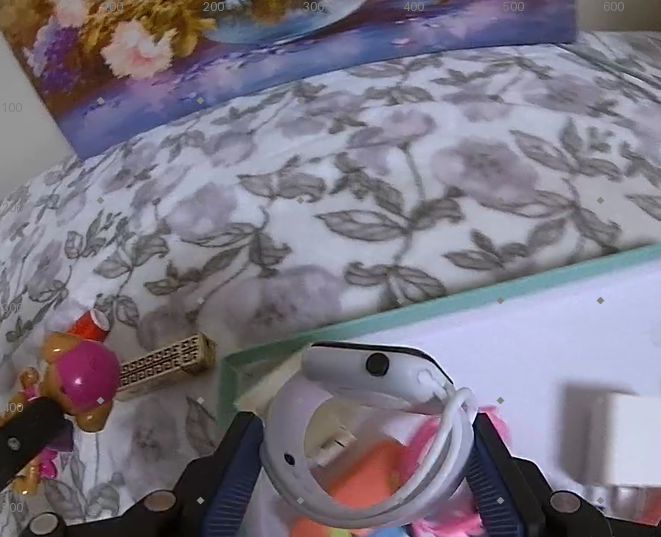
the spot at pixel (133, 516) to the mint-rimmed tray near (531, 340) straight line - 19.7 centimeters
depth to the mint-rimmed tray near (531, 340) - 19.8 centimeters
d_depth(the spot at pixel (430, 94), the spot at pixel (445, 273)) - 9.1 centimeters
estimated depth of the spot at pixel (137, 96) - 39.9 centimeters
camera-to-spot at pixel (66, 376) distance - 14.7 centimeters
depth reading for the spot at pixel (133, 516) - 6.4 centimeters
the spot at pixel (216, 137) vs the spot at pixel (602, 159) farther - the spot at pixel (216, 137)
